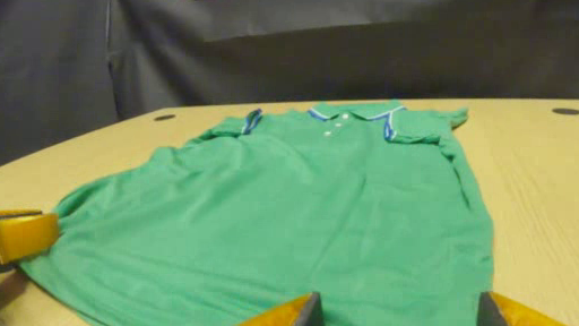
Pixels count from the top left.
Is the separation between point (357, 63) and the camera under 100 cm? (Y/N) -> Y
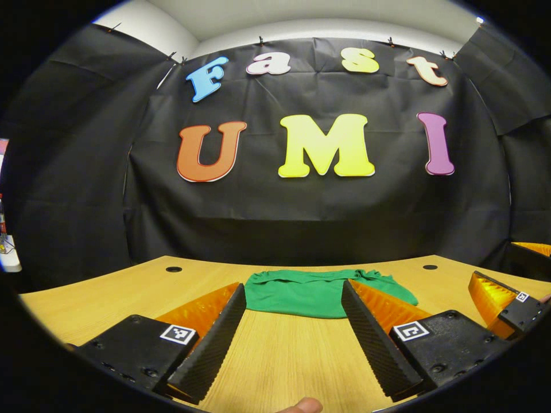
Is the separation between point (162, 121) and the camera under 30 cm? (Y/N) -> N
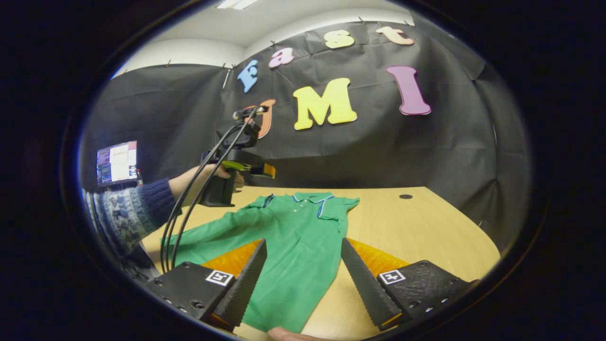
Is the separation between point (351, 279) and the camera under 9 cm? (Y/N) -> N
